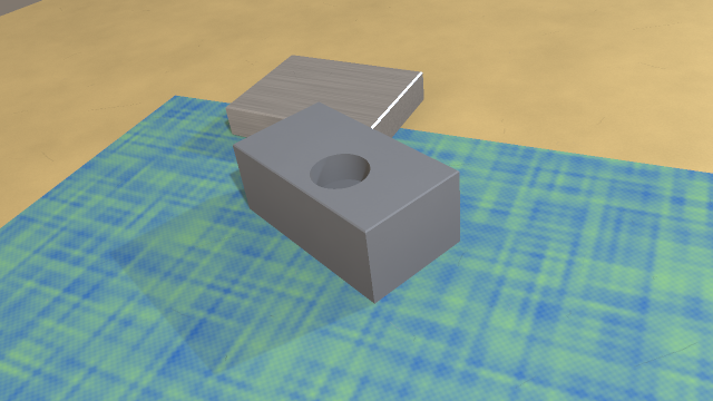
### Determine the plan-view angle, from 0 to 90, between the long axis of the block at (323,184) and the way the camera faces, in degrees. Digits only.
36

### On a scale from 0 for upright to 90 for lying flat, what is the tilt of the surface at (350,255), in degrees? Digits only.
0

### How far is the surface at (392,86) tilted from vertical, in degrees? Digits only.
90

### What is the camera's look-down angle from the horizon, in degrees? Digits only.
37

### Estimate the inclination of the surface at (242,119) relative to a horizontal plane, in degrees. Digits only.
90

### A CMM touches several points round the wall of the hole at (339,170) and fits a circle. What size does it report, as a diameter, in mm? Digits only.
22

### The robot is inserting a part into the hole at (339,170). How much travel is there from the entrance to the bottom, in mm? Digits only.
12

